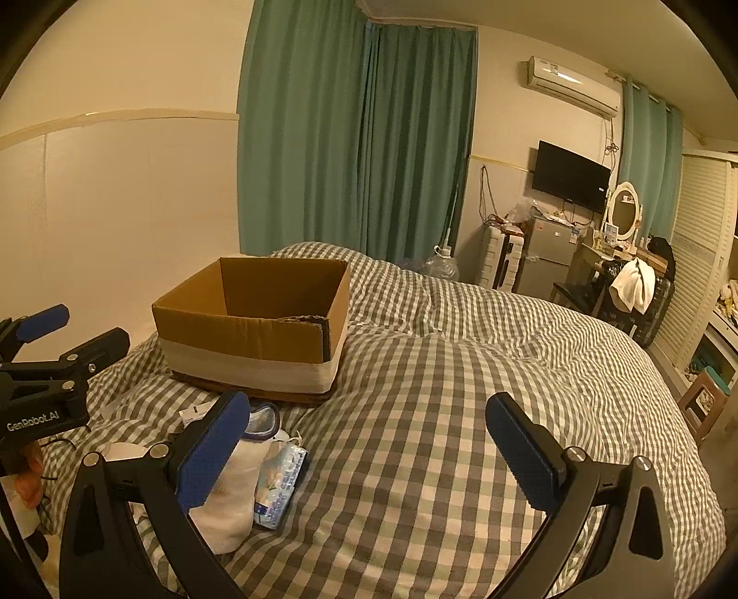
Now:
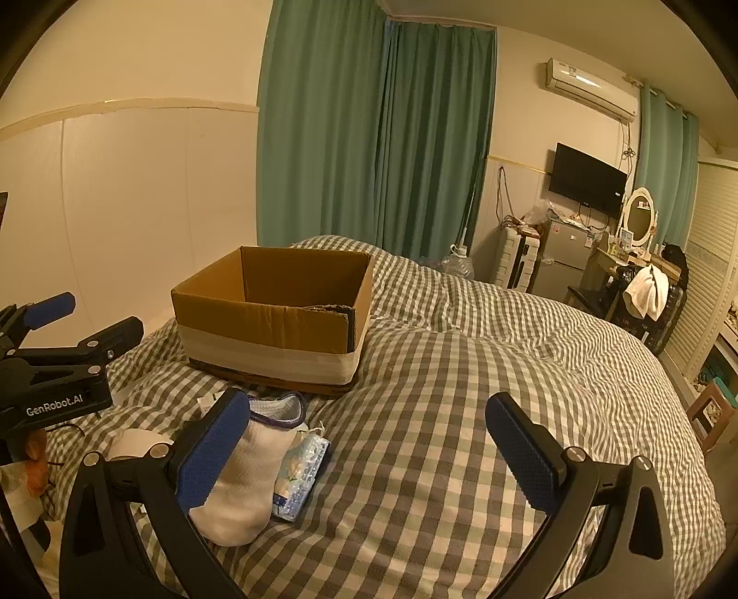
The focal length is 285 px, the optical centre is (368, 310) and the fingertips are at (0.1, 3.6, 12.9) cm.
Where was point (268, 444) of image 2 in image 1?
[241, 456]
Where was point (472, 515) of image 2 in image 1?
[445, 522]
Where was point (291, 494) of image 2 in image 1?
[271, 502]
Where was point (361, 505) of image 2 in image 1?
[337, 513]
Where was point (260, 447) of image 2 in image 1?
[235, 458]
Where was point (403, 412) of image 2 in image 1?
[377, 420]
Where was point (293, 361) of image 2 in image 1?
[270, 372]
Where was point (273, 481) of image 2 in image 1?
[252, 490]
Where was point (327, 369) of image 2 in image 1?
[305, 378]
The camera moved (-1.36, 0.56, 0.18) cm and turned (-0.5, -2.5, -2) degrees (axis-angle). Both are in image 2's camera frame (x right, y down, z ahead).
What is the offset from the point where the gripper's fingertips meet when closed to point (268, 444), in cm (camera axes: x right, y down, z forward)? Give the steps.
In image 1: (241, 456)
Lens distortion: too large to triangulate
Depth by eye: about 14.2 cm
Right of the camera: about -5.7 cm
Down from the camera: about 7.7 cm
From the fingertips = (right, down, depth) - fingertips = (-5.7, 7.7, 14.2) - (0.1, 3.6, 12.9) = (-5.8, 4.1, 1.3) cm
Between the fingers? no
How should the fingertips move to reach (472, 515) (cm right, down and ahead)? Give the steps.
In image 1: (445, 522)
Lens distortion: too large to triangulate
Depth by eye: about 12.7 cm
Right of the camera: about 6.1 cm
Down from the camera: about 12.1 cm
From the fingertips = (right, down, depth) - fingertips = (6.1, 12.1, 12.7) - (0.1, 3.6, 12.9) = (6.0, 8.5, -0.2) cm
Between the fingers? no
